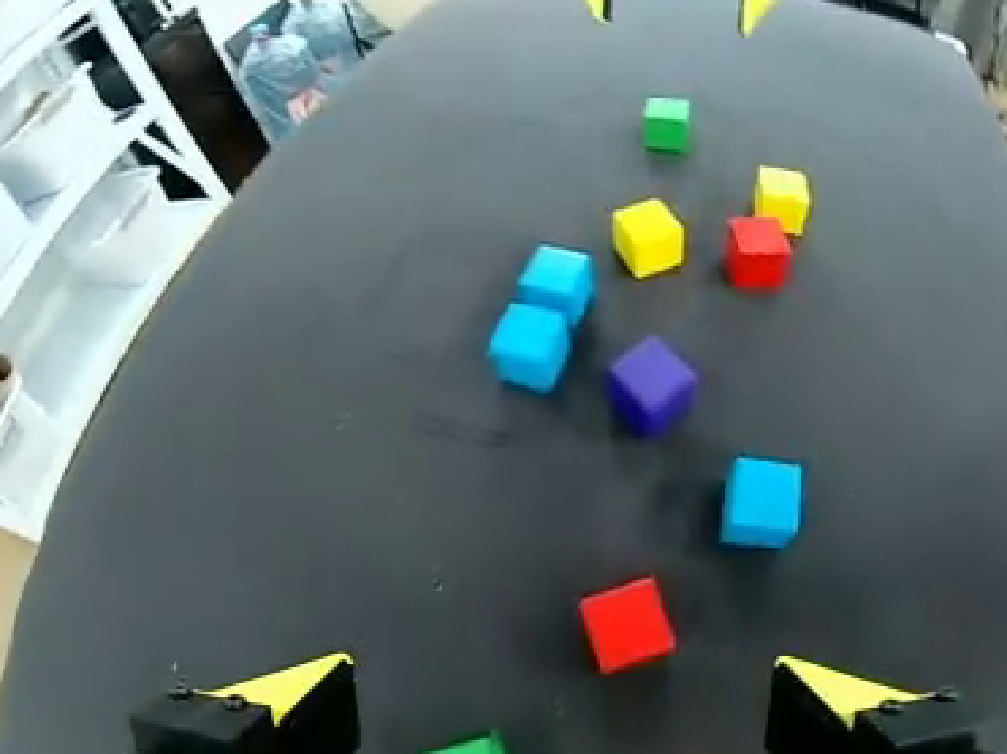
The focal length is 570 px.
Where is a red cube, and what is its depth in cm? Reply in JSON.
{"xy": [628, 622], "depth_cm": 21.8}
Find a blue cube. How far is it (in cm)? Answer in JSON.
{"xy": [761, 511], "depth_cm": 22.9}
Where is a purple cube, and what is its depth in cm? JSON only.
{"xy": [652, 383], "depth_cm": 25.9}
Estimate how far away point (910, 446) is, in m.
0.26
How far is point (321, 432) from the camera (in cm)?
30.4
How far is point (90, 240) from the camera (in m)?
1.13
